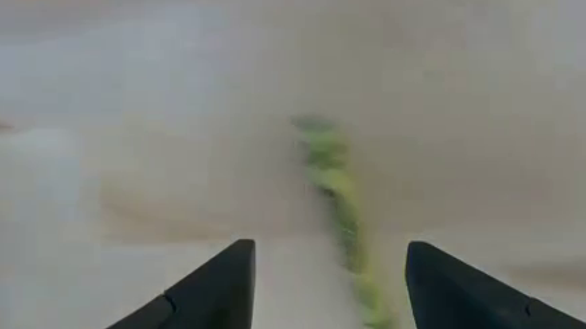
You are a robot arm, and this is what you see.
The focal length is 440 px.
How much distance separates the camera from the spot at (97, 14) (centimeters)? 13.3
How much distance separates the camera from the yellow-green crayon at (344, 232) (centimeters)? 14.3
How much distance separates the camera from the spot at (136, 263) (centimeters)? 15.9
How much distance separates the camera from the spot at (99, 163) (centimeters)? 14.8
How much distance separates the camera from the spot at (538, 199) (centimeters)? 13.0
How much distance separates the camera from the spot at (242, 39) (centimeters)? 12.9
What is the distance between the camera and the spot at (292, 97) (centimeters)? 13.2
